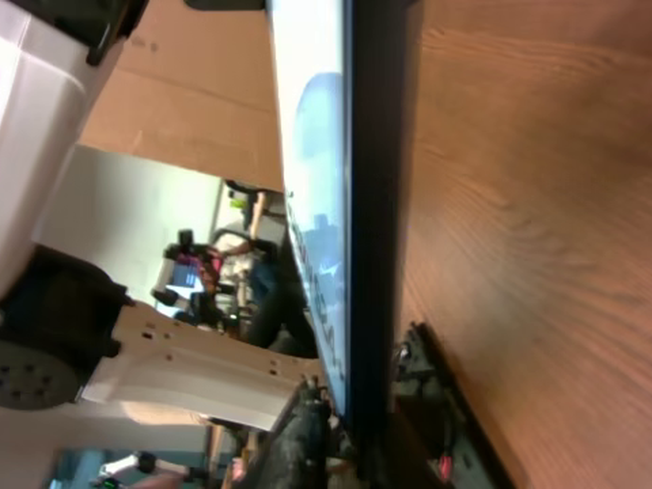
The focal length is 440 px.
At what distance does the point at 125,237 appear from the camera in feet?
12.80

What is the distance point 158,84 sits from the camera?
0.83 m

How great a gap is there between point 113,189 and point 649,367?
13.478ft

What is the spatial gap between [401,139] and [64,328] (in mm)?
330

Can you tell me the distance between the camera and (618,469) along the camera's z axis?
0.29 m

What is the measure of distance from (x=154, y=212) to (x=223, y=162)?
3284 mm

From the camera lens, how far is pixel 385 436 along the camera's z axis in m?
0.07

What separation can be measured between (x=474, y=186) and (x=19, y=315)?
465mm

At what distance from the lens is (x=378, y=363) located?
6.5cm

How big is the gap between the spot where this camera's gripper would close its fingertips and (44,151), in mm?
224

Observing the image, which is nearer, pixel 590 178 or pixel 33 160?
pixel 33 160

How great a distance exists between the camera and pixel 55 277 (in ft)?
1.07

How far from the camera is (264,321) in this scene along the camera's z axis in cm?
223.3

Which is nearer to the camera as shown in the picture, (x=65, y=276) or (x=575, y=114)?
(x=65, y=276)

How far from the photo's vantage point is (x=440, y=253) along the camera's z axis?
0.58 metres

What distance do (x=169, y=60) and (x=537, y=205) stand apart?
27.67 inches

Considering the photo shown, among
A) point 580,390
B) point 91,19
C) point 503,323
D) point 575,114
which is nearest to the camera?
point 91,19

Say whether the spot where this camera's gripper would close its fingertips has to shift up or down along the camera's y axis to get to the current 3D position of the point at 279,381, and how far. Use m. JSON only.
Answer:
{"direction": "down", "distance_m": 0.083}

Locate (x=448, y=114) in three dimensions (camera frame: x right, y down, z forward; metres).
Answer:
(0.180, -0.189, 0.631)

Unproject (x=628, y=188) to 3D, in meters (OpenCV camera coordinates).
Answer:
(0.233, -0.043, 0.324)

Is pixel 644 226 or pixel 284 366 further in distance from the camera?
pixel 284 366

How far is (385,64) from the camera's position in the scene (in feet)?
0.15

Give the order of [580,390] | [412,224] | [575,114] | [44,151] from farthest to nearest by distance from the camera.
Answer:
1. [412,224]
2. [575,114]
3. [580,390]
4. [44,151]

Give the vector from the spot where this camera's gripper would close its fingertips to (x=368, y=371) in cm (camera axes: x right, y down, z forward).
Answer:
(0.1, -1.5, -2.9)

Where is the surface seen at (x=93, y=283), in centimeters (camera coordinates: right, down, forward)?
(-17.5, 2.9, 34.3)

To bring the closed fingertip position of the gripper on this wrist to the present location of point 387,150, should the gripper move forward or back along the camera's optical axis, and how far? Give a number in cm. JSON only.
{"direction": "back", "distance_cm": 4.6}

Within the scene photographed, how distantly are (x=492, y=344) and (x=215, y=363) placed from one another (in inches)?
10.82
